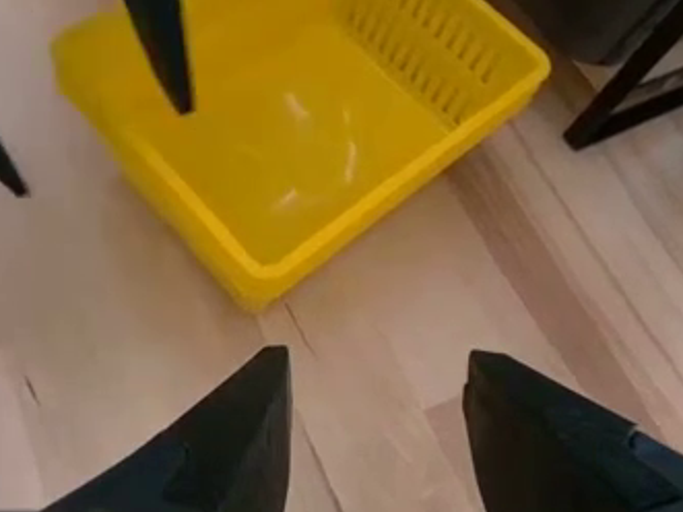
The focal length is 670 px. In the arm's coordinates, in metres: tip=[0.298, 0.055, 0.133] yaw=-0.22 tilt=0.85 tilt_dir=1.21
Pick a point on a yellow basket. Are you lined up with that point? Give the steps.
Yellow basket: pixel (362, 69)
Going straight down, the gripper lands at: (289, 496)
Offset right in the picture ≈ 0.030 m
Offset up in the picture ≈ 0.200 m
Picture right, in the arm's axes = (cos(yaw), sin(yaw)) = (cos(-0.22), sin(-0.22)) = (0.976, -0.218)
Picture up, in the arm's axes = (-sin(yaw), cos(yaw)) = (0.218, 0.976)
Move = offset right × picture right + offset up × picture up = 0.030 × (0.976, -0.218) + 0.200 × (0.218, 0.976) = (0.073, 0.189) m
Goal = tip + move = (0.298, 0.055) + (0.073, 0.189) = (0.371, 0.244) m
Distance to move = √(0.073² + 0.189²) = 0.203 m
Lined up (within 0.02 m)? 0.203 ≥ 0.02, so no
